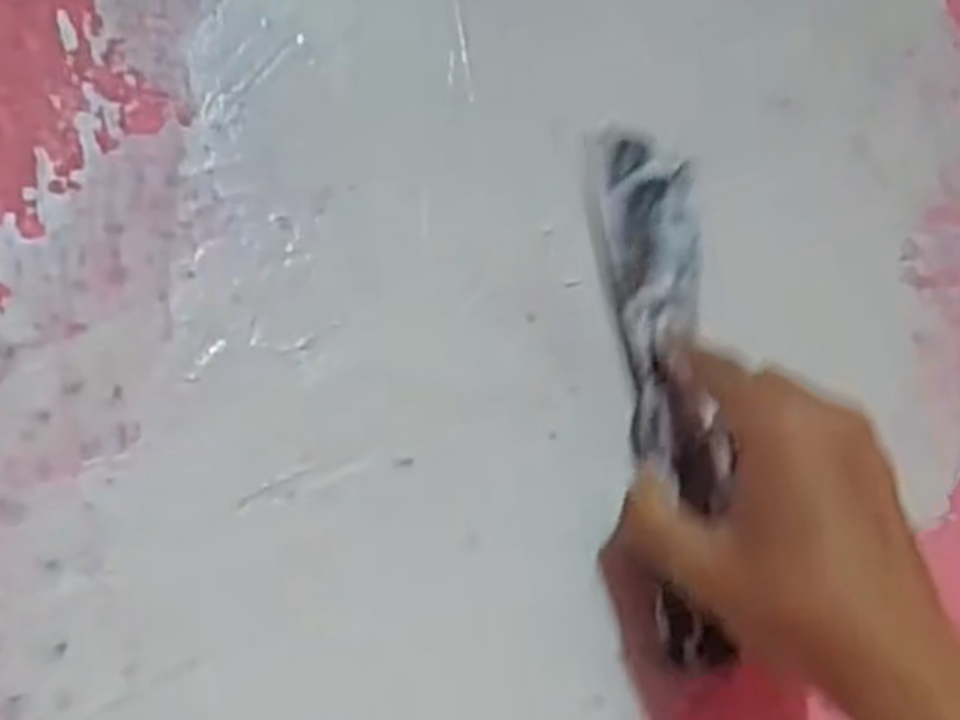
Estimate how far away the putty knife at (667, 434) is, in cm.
42.5
